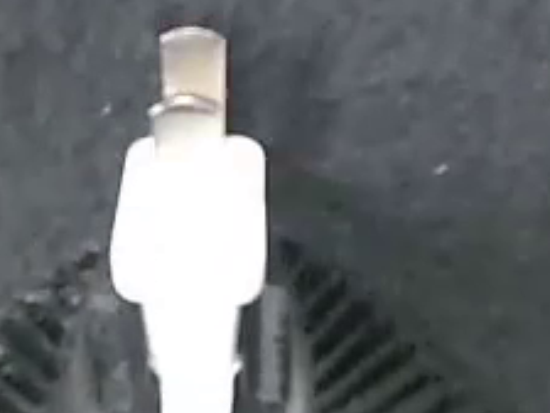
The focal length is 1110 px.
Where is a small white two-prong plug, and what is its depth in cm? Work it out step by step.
Location: (192, 224)
Edges: (111, 256), (266, 256)
Size in the image = 266 − 111 = 155 px
Real size ≈ 1.6 cm
Distance = focal length × real size / size in the image = 1110 × 1.6 / 155 = 11.5 cm
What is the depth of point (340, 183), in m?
0.119
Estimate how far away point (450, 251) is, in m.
0.123
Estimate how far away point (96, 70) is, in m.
0.115
